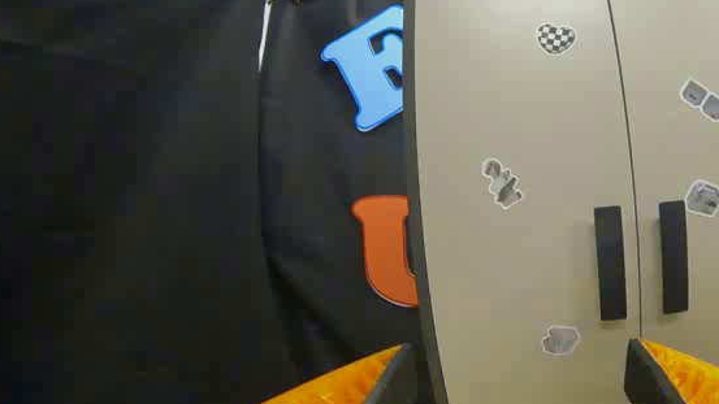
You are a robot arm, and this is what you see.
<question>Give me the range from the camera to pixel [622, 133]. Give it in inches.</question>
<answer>That's 15.1 inches.</answer>
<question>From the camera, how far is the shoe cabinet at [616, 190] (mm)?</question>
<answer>The camera is 388 millimeters from the shoe cabinet at [616, 190].</answer>
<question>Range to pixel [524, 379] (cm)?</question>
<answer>44.4 centimeters or so.</answer>
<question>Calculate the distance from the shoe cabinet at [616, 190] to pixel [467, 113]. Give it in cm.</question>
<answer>Somewhere around 19.7 centimeters.</answer>
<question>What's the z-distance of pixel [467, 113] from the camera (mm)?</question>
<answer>Maybe 450 millimeters.</answer>
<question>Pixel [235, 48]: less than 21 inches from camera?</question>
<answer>no</answer>
